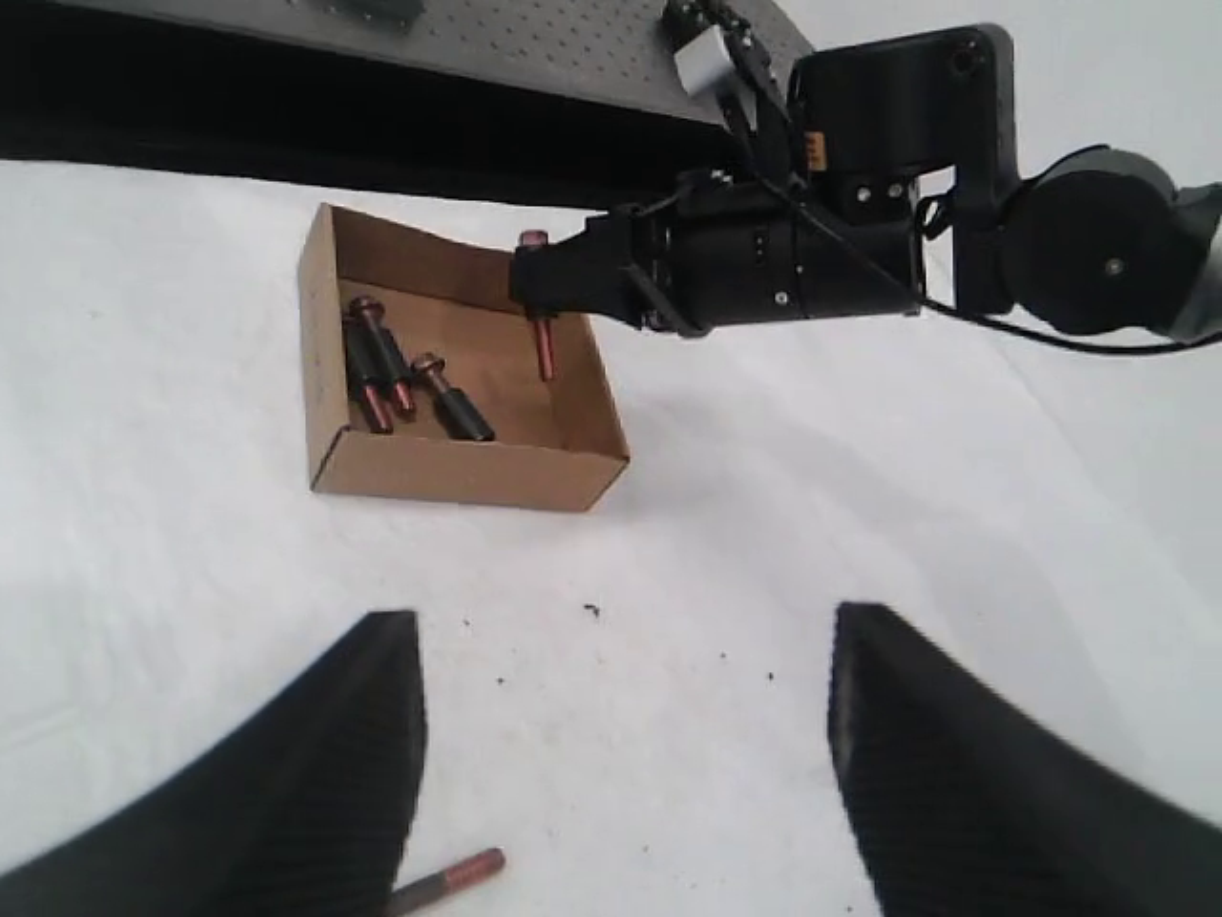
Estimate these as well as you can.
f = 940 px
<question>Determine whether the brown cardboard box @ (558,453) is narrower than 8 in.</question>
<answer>yes</answer>
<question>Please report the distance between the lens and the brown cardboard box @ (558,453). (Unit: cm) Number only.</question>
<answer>45.7</answer>
